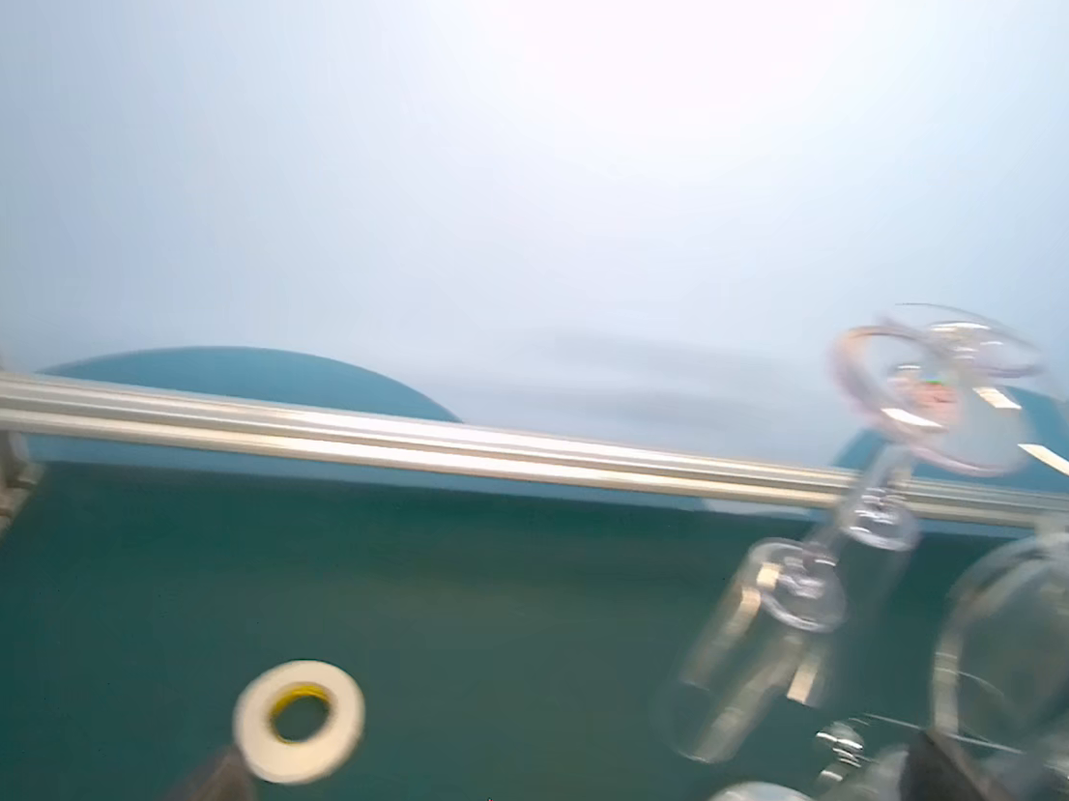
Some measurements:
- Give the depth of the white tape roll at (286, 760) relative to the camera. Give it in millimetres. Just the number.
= 392
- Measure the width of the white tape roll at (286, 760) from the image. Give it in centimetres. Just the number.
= 7.6
